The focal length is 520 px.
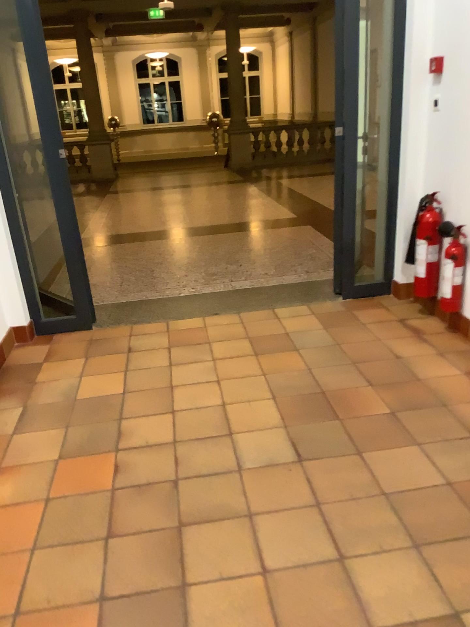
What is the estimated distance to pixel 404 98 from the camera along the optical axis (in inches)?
129

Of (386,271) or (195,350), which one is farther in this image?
(386,271)

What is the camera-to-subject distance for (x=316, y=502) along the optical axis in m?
1.89

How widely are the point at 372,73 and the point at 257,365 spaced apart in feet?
8.29

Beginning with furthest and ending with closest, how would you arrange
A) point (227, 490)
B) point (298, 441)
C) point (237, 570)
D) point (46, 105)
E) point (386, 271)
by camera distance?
point (386, 271), point (46, 105), point (298, 441), point (227, 490), point (237, 570)

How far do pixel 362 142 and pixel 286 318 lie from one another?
1665mm

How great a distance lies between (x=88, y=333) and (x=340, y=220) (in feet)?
6.80

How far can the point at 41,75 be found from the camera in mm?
3035

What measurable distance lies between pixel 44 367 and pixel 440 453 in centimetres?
218

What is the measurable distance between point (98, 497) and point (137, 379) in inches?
35.9

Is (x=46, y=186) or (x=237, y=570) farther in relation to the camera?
(x=46, y=186)

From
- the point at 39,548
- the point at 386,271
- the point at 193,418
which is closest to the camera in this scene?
the point at 39,548

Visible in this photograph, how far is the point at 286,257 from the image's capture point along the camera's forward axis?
4793 millimetres

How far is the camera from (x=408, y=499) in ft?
6.13

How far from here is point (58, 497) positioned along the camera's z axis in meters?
2.01

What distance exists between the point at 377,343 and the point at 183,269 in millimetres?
2137

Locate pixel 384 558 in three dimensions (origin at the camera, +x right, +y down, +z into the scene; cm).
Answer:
(48, 80, 164)

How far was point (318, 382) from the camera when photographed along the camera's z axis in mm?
2686

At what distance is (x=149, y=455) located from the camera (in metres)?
2.21

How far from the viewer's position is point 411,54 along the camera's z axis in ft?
10.4

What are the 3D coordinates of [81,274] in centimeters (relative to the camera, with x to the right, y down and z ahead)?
(-99, -21, 334)

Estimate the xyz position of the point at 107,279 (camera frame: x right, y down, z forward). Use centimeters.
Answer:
(-111, -24, 453)

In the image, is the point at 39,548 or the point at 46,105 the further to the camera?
the point at 46,105
